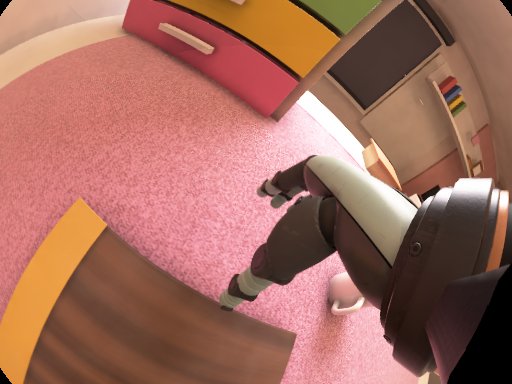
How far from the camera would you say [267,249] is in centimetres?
9.3

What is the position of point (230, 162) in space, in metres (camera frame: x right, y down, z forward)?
(-0.044, -0.051, 0.321)

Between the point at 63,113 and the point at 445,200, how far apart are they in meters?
0.409

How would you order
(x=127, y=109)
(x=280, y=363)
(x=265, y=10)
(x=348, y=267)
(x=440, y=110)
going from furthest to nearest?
1. (x=440, y=110)
2. (x=265, y=10)
3. (x=127, y=109)
4. (x=280, y=363)
5. (x=348, y=267)

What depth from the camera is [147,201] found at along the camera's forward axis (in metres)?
0.209

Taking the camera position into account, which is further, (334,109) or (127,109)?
(334,109)

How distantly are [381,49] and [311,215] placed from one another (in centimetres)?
244.0

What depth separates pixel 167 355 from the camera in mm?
111

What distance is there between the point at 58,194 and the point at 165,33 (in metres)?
0.489

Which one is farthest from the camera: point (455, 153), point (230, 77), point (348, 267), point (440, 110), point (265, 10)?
point (455, 153)

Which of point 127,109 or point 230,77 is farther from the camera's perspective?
point 230,77

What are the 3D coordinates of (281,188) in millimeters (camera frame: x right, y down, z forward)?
(22, -3, 164)

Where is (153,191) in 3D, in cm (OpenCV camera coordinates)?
(-13.4, -0.1, 22.0)

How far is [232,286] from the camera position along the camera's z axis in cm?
11.5

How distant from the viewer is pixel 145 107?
27.0cm

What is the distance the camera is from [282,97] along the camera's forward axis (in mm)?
406

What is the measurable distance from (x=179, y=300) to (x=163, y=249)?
0.225 feet

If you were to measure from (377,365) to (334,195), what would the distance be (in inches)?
22.65

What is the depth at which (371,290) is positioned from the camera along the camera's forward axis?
0.152 feet

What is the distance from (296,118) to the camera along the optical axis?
58.6 cm

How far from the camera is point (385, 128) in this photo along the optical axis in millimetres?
1942

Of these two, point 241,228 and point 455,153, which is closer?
point 241,228

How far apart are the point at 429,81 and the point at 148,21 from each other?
7.742 ft
